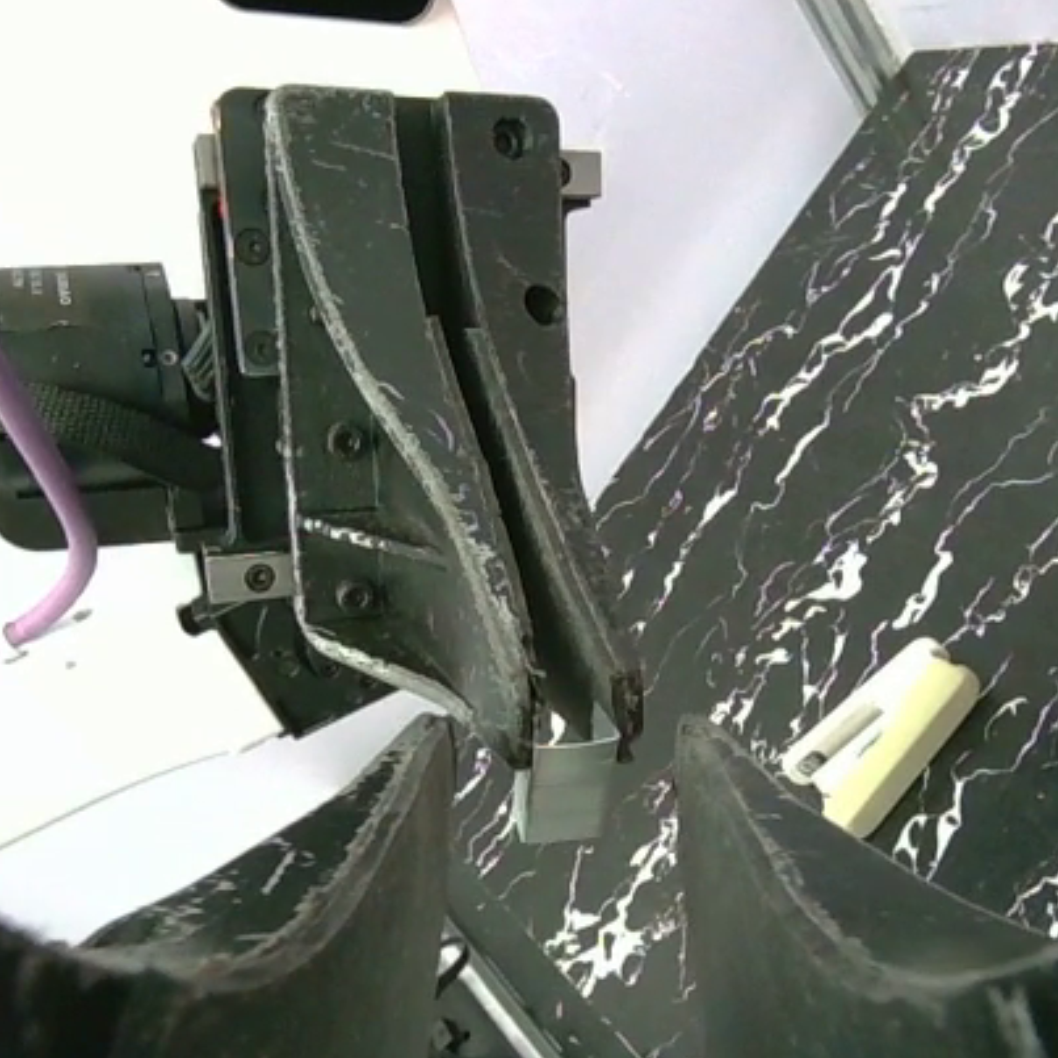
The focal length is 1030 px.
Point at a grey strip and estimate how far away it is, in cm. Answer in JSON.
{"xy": [571, 794], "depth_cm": 14.7}
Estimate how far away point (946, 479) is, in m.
0.602
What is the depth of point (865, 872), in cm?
8.8
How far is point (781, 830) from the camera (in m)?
0.098
